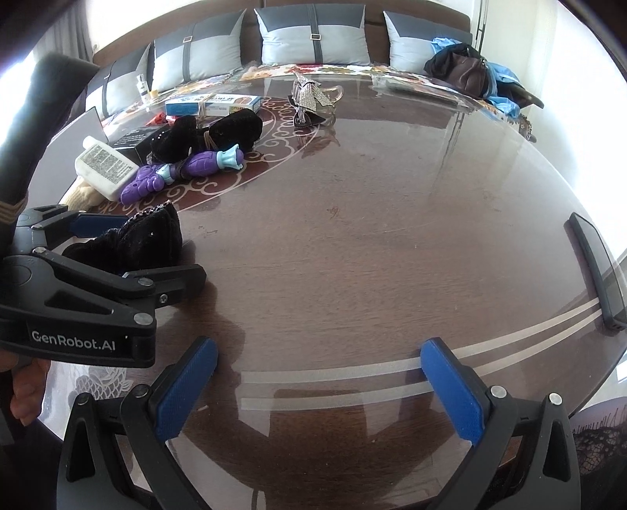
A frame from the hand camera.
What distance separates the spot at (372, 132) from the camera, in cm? Around 24 centimeters.
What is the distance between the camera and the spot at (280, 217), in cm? Close to 17 centimeters.
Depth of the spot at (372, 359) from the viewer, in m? Approximately 0.11 meters.
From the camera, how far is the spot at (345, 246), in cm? The camera is 15 centimeters from the spot at (345, 246).
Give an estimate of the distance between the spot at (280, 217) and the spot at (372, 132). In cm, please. Roughly 17 centimeters.
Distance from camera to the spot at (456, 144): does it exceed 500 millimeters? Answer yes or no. no
